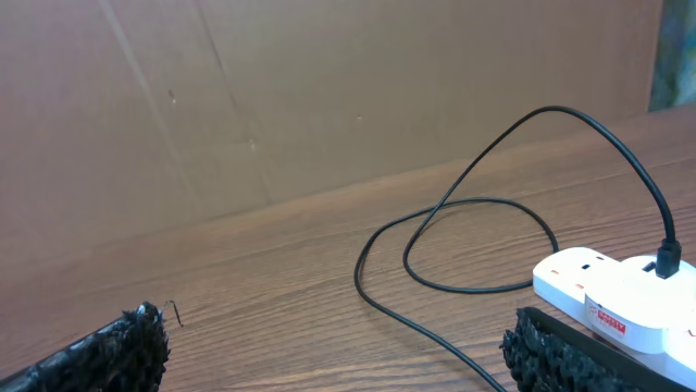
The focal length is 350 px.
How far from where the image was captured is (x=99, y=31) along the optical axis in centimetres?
54.4

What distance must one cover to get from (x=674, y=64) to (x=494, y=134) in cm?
29.4

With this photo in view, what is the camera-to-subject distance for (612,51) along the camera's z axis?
0.55 metres

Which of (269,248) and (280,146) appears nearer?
(269,248)

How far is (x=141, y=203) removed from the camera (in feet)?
2.17

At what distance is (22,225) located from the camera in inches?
26.94

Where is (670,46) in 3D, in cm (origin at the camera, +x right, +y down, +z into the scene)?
(50.9, -23.1, 54.7)

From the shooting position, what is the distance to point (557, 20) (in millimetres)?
531

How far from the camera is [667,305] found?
21.5 cm

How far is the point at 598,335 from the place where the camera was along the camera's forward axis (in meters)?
0.26

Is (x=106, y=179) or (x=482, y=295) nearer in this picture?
(x=482, y=295)

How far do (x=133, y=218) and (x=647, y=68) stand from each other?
0.93 meters

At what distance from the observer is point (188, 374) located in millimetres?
339

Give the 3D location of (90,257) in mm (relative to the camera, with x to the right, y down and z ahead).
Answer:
(-479, 119, 659)

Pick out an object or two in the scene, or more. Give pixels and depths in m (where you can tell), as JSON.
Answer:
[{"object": "cable", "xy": [443, 203]}, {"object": "socket", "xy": [609, 289], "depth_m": 0.241}]

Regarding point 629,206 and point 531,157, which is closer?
point 629,206

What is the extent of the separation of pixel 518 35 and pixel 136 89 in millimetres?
619

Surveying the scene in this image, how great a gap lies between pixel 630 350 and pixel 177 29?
2.142 feet
